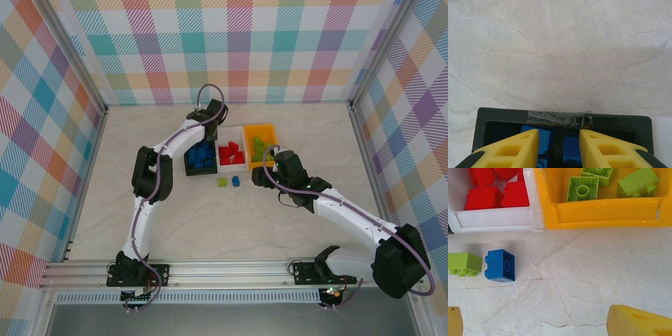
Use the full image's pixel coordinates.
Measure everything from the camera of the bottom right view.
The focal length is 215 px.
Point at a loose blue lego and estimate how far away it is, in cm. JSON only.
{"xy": [501, 265], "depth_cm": 23.0}
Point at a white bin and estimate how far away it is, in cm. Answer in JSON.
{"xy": [492, 219], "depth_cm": 23.7}
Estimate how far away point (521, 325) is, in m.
0.23
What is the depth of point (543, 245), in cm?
25.4
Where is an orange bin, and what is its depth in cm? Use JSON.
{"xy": [607, 213], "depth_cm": 19.4}
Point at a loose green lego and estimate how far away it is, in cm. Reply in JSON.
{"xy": [463, 264], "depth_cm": 24.8}
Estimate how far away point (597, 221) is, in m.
0.20
